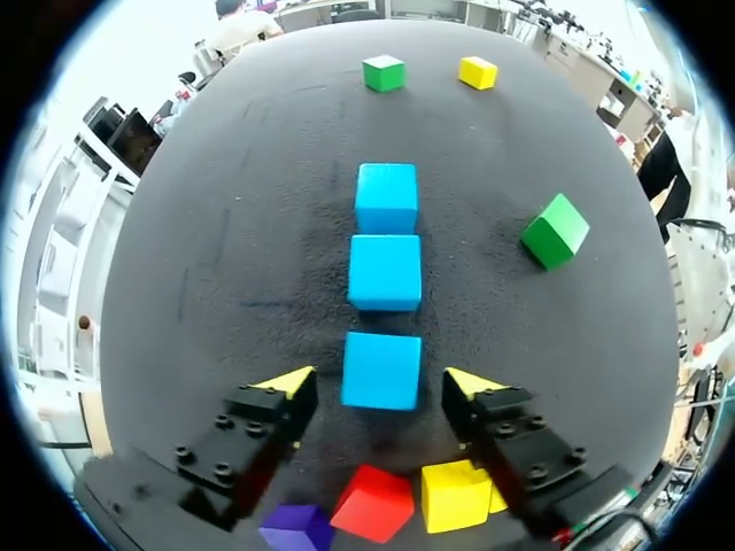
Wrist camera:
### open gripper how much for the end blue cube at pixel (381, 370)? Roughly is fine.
3 centimeters

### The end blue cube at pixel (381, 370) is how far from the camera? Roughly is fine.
9 centimeters

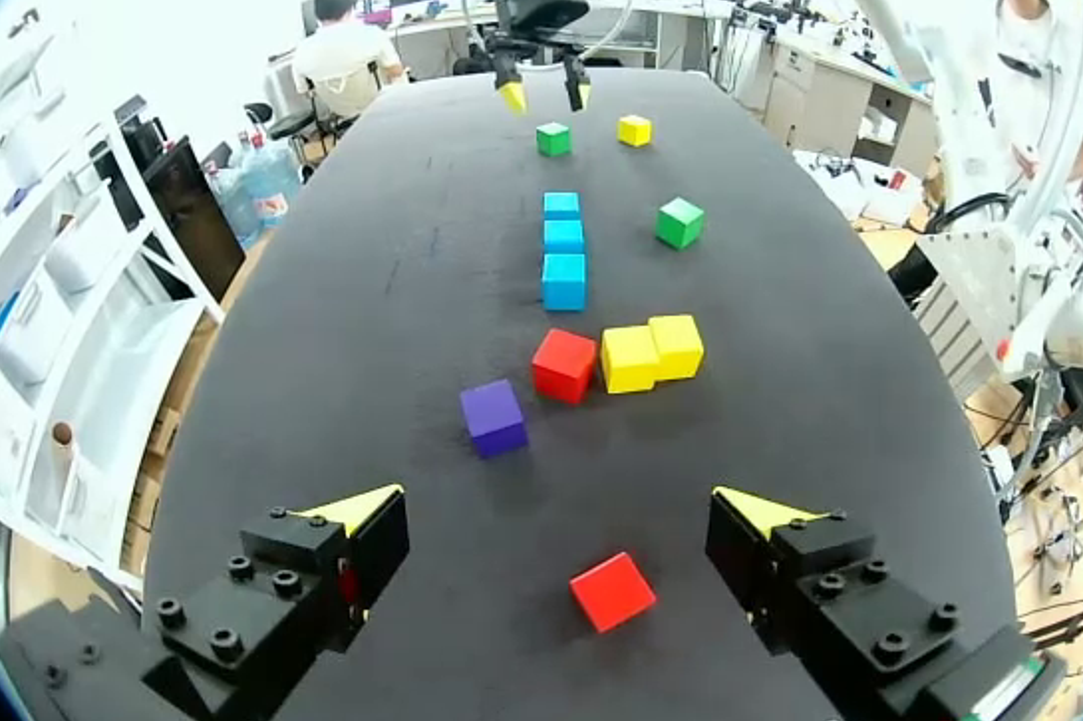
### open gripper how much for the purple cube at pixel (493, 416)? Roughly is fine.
3 centimeters

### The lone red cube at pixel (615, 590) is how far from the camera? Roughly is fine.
17 centimeters

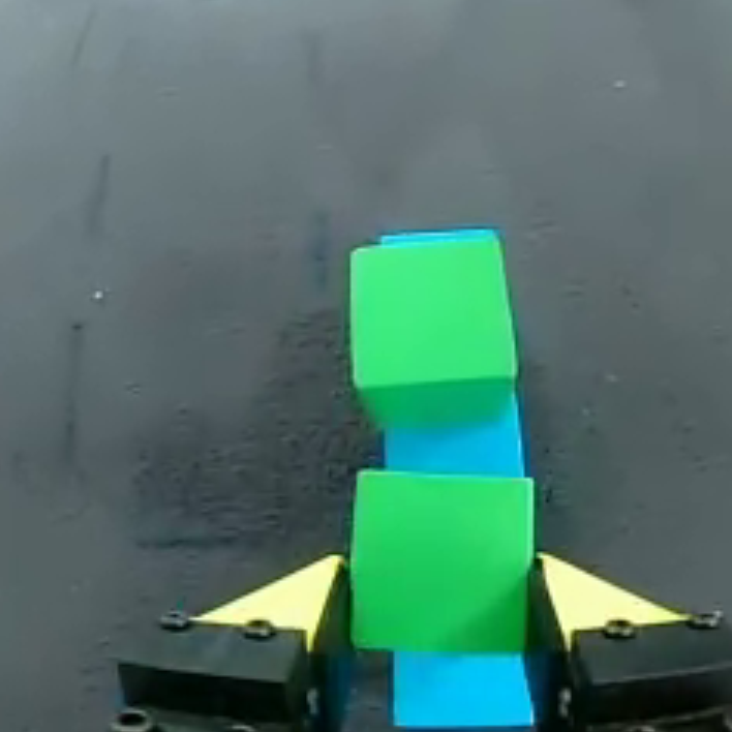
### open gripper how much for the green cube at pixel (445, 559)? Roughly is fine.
3 centimeters

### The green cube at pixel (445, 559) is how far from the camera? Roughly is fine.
11 centimeters

